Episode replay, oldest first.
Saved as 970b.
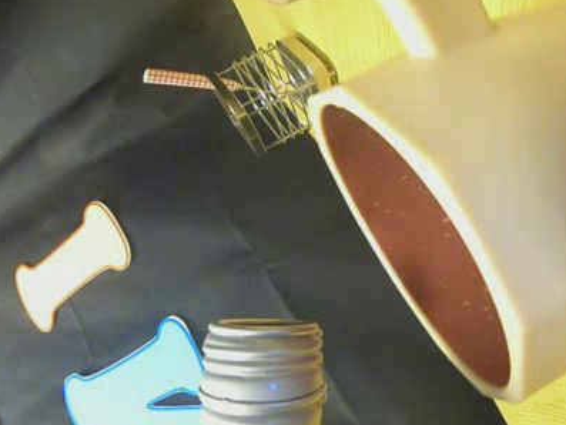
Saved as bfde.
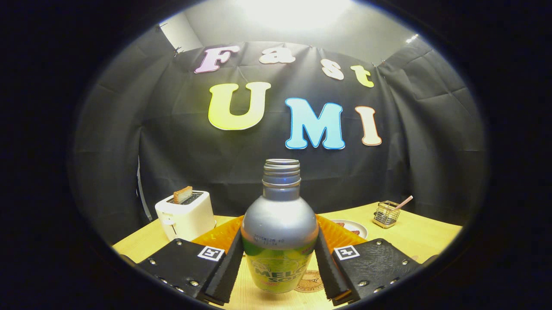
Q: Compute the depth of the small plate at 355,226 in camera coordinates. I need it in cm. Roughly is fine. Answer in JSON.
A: {"estimate_cm": 39}
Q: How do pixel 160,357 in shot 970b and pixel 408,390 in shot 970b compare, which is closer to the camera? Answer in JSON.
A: {"estimate": "pixel 408,390 in shot 970b"}
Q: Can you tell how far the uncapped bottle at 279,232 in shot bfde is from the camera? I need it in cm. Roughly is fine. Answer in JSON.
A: {"estimate_cm": 8}
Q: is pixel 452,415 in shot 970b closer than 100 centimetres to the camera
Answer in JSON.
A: {"estimate": true}
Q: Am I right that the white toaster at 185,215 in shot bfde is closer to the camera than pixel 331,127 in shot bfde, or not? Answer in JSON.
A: {"estimate": true}
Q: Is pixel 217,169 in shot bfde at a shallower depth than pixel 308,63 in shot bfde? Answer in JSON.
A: {"estimate": true}
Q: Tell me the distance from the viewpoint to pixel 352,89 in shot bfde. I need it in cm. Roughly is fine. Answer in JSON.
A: {"estimate_cm": 71}
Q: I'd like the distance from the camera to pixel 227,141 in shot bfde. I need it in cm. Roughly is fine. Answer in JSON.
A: {"estimate_cm": 57}
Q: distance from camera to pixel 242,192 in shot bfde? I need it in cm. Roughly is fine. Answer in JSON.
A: {"estimate_cm": 57}
